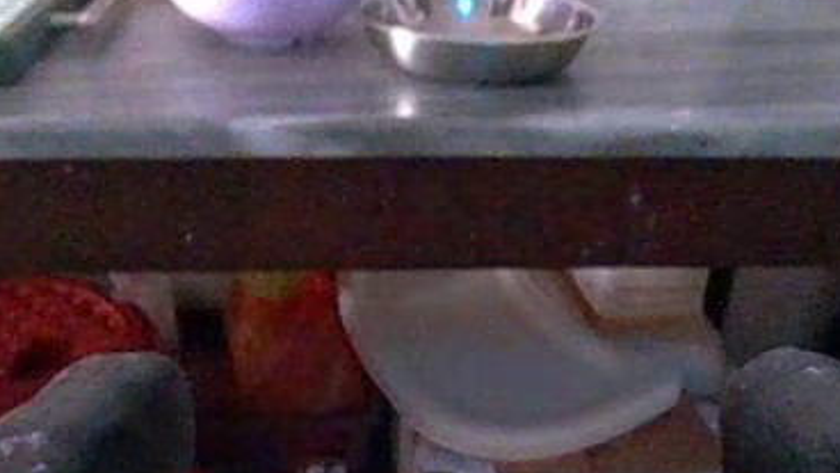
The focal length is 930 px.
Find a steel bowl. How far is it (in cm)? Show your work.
Position in the image: (450, 49)
Opposite edges: (368, 35), (587, 35)
Size in the image = 587 - 368 = 219 px
Actual size ≈ 11.1 cm
Depth = focal length · actual size / size in the image = 930 · 11.1 / 219 = 47.1 cm
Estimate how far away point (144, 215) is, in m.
0.44
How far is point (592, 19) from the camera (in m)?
0.48
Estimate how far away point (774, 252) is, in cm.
47.0
